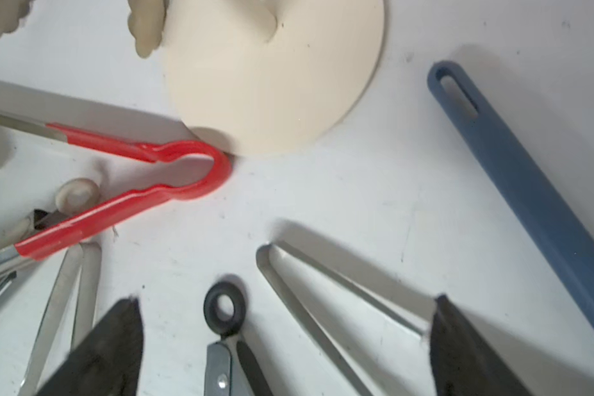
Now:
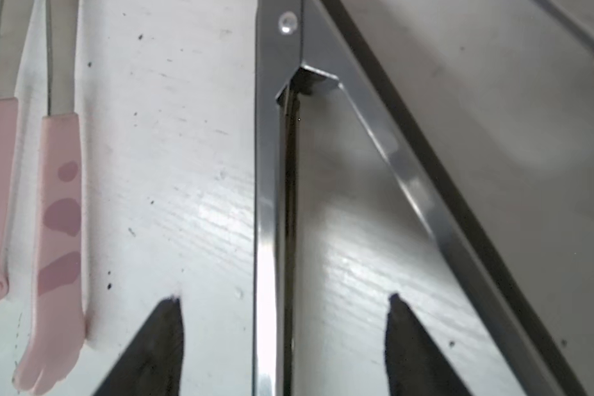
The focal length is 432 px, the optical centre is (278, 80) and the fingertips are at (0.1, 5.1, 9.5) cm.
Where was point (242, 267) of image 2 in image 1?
out of view
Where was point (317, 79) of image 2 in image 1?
out of view
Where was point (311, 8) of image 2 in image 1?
[236, 371]
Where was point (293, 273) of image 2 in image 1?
out of view
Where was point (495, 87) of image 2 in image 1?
out of view
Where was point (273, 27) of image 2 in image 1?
[215, 383]
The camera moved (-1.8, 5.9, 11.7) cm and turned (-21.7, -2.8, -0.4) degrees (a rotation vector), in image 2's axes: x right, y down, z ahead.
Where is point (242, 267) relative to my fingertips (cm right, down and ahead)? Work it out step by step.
In image 1: out of view, so can't triangulate
Estimated depth: about 14.5 cm
Right of the camera: about -1.2 cm
Down from the camera: about 5.9 cm
From the fingertips = (right, down, depth) - fingertips = (-1.2, 5.9, 14.5) - (0.1, 5.1, 9.5) = (-1.3, 0.8, 5.0) cm
If I closed now, would that point be between the fingertips? no
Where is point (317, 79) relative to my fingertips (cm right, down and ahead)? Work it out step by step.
In image 1: out of view, so can't triangulate
Estimated depth: about 12.1 cm
Right of the camera = (x - centre x) * depth / focal length = (317 - 278) * 12.1 / 432 = 1.1 cm
Down from the camera = (y - centre y) * depth / focal length = (79 - 80) * 12.1 / 432 = 0.0 cm
From the fingertips = (right, down, depth) - fingertips = (1.1, 0.0, 12.1) - (0.1, 5.1, 9.5) = (1.0, -5.1, 2.6) cm
If I closed now, would that point be between the fingertips? no
